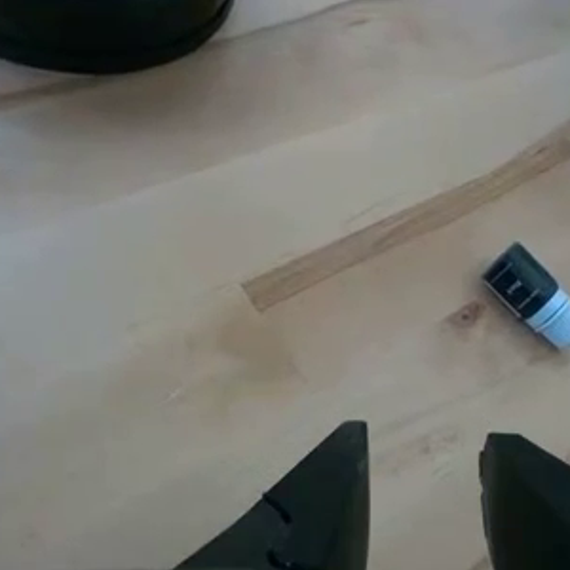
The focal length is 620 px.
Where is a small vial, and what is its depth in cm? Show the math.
Location: (519, 282)
Edge pixels: (526, 322), (560, 289)
Apparent size = sqrt((560 - 526)**2 + (322 - 289)**2) = 47 px
Physical size ~ 1.7 cm
Depth = focal length * physical size / apparent size = 620 * 1.7 / 47 = 22.4 cm
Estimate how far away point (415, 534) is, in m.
0.189
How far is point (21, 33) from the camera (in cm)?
19.9
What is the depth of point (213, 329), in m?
0.194
